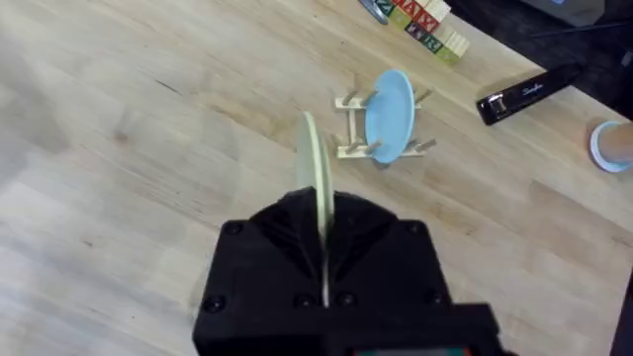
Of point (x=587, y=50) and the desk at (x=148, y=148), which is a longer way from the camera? Point (x=587, y=50).
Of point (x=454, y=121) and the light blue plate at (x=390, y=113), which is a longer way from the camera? Point (x=454, y=121).
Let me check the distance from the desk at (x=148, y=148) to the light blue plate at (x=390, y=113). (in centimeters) Around 30.1 cm.
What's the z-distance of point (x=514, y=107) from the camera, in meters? Around 0.506 m.
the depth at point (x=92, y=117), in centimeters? Around 44.0 cm.
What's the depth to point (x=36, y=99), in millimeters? Around 430 mm.
